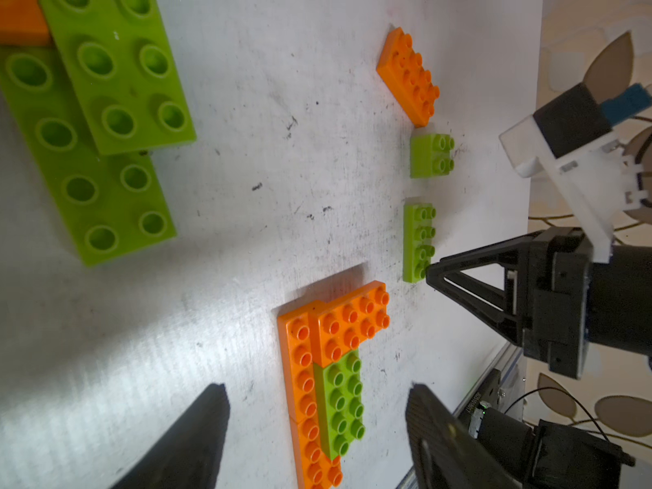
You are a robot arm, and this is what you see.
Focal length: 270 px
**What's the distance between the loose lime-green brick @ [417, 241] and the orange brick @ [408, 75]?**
11.7 cm

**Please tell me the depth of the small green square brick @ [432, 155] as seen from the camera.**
Looks like 21.6 cm.

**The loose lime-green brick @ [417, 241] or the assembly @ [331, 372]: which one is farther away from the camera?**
The loose lime-green brick is the farther one.

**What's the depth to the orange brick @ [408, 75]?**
Maybe 19.4 cm.

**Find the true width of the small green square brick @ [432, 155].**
Best guess: 3.7 cm.

